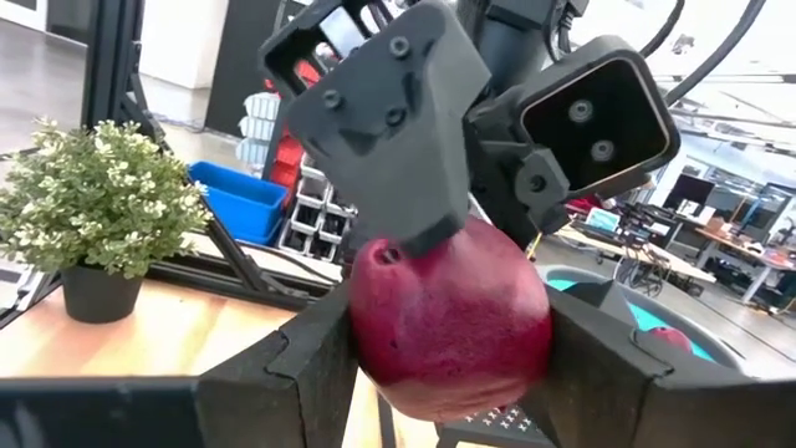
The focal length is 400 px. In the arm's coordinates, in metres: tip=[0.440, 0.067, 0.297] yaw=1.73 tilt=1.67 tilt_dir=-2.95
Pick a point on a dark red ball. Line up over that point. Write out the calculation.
Dark red ball: at (454, 316)
Spot straight below the gripper: below the picture
Error right in the picture ~ -0.003 m
Error up in the picture ~ -0.029 m, after correcting for the viewing angle (in raw pixels, the point is above the landing spot)
Picture right, in the arm's axes = (cos(yaw), sin(yaw)) = (cos(1.73), sin(1.73)) = (-0.159, 0.987)
Picture up, in the arm's axes = (-sin(yaw), cos(yaw)) = (-0.987, -0.159)
Move = error right * picture right + error up * picture up = -0.003 * (-0.159, 0.987) + (-0.029) * (-0.987, -0.159) = (0.029, 0.002) m
Goal = tip + move = (0.440, 0.067) + (0.029, 0.002) = (0.469, 0.069) m
Length of the move = sqrt(0.029**2 + 0.002**2) = 0.029 m
Already lined up (within 0.02 m)? 0.029 >= 0.02, so no
